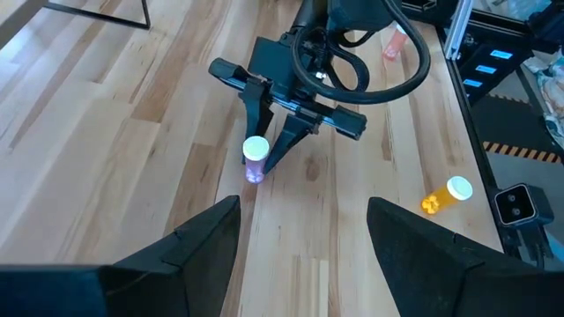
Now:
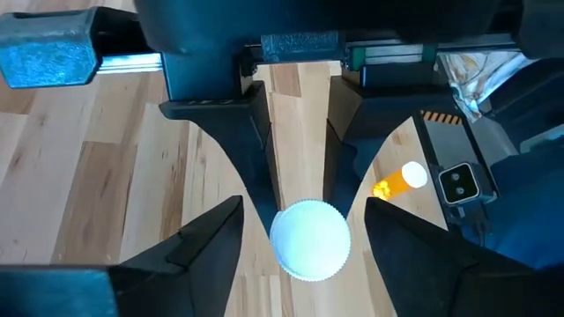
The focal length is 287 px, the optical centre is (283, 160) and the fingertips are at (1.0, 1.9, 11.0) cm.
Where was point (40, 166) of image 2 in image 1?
[164, 159]
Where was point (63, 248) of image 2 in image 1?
[174, 215]
